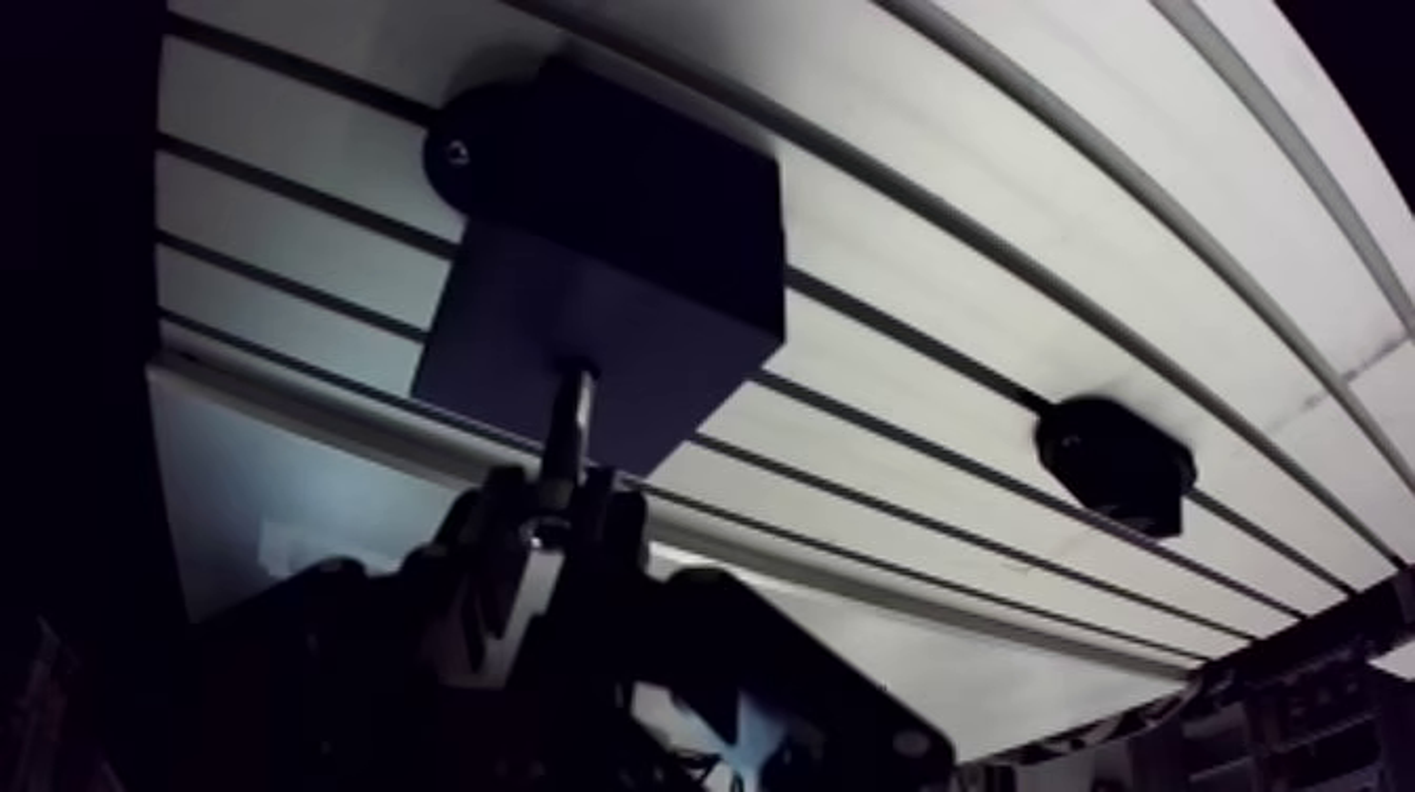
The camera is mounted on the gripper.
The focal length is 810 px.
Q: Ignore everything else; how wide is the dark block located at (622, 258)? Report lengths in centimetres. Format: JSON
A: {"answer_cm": 7.6}
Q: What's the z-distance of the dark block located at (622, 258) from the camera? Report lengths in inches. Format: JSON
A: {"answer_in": 6.9}
